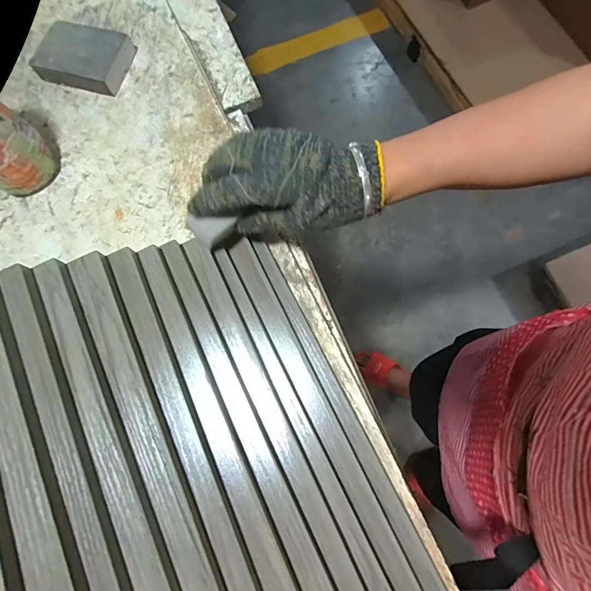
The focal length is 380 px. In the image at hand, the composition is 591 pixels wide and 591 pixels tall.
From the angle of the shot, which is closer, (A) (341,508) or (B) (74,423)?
(B) (74,423)

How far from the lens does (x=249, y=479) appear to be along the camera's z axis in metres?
0.28

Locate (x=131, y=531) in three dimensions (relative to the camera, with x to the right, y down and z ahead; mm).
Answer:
(-100, 143, 231)

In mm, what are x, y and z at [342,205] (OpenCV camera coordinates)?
(39, -74, 313)

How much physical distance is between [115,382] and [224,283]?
0.12 m

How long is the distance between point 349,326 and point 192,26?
96.1cm

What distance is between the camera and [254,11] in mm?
1650

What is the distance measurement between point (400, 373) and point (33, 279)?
1.10m

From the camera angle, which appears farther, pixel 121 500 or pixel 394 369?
pixel 394 369

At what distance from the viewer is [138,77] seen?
45.9 cm

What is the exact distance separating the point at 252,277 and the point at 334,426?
0.15 meters

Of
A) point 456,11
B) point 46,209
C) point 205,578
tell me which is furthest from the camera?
point 456,11

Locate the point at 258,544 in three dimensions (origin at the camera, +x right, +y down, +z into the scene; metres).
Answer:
(-0.025, 0.169, 0.260)

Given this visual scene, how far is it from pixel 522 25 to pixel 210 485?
1838 mm

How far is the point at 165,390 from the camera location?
27.7cm

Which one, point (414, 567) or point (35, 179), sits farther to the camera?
point (35, 179)

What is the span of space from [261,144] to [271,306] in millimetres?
142

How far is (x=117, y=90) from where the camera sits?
450mm

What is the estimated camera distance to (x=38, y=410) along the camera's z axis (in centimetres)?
24.0

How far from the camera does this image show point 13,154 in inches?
14.80

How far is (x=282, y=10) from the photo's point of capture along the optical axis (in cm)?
166.2

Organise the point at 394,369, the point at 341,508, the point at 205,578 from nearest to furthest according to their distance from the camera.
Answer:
the point at 205,578 → the point at 341,508 → the point at 394,369

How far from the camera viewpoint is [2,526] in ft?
0.68
